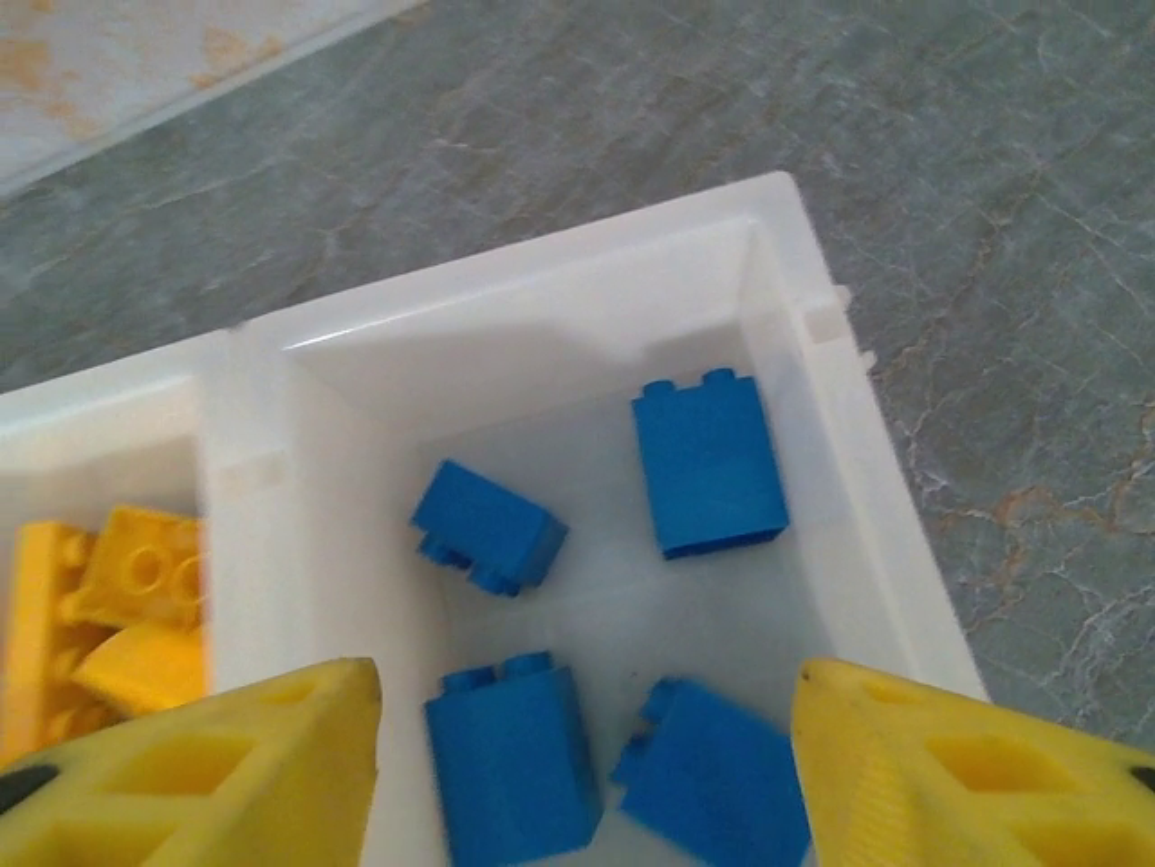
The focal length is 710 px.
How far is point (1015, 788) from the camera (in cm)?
7.1
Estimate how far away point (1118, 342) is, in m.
0.200
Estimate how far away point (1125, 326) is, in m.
0.201
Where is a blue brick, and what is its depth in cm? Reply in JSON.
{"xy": [488, 531], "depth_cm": 17.6}
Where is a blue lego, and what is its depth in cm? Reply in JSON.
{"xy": [704, 438], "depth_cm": 17.5}
